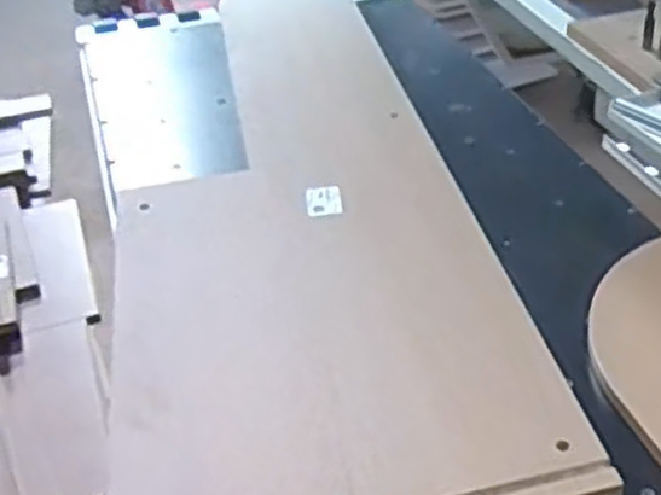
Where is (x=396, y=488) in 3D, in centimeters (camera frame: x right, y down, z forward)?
(5.7, 19.5, 74.0)

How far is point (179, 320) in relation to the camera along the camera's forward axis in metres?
0.913

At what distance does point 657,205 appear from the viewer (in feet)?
5.942

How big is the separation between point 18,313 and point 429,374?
742mm

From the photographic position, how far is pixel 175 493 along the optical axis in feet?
2.444

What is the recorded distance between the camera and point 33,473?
1.163m

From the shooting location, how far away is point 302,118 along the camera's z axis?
4.157 ft

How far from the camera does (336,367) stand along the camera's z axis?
0.862m

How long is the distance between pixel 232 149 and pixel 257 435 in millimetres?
529

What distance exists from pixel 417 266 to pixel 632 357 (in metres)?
0.260

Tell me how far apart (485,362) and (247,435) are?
0.228 metres

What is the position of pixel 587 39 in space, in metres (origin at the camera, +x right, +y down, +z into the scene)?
(0.338, -0.273, 1.142)

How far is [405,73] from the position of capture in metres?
1.390

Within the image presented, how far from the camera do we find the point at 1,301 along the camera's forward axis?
1.358m

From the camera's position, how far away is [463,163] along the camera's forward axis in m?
1.139

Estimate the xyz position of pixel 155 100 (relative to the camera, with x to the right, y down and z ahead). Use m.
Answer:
(-0.247, -0.215, 1.359)
